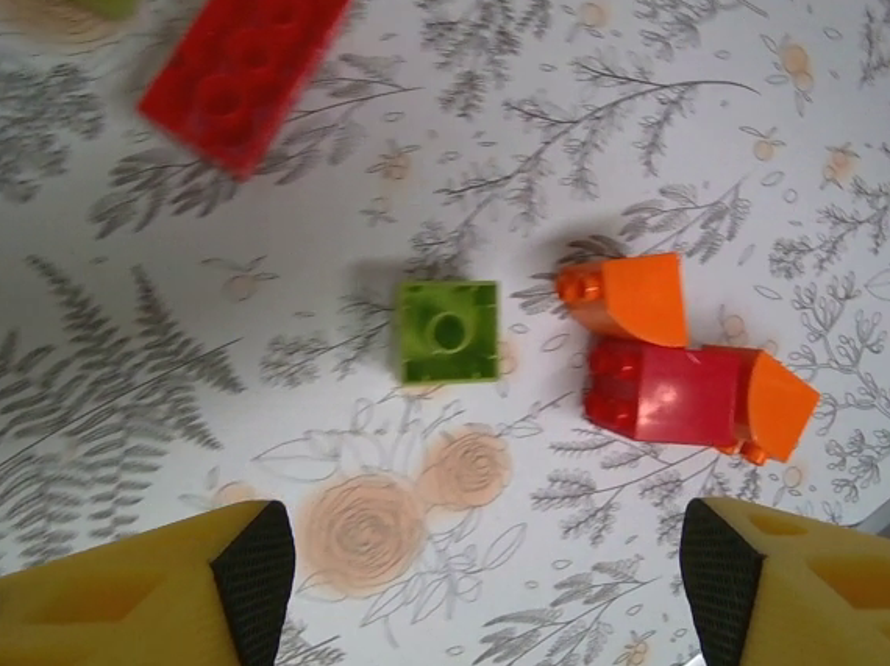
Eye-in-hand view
Would the orange brick at (636, 298) be right of centre in a horizontally flipped copy of this image? no
Would pushing the orange brick at (636, 298) to the right, as seen from the camera, move it toward the small green brick at (447, 329)? no
Scanning the picture right to left like Arabic text, which would you reach first, the small green brick at (447, 329) or the red brick at (665, 389)? the red brick
